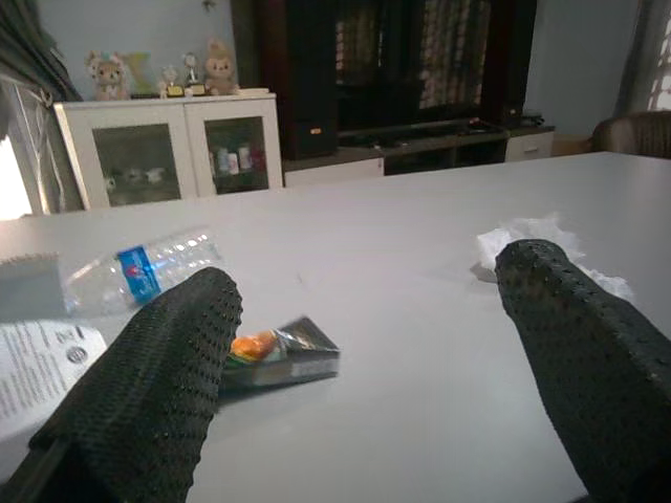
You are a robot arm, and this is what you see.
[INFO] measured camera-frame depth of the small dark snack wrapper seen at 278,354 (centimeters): 25.5
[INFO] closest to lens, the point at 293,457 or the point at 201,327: point at 201,327
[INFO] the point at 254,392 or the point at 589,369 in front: point at 589,369
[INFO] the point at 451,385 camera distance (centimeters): 26.5
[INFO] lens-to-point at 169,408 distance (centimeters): 6.4
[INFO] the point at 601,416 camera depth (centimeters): 6.2
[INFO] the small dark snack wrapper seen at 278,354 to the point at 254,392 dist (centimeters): 3.4
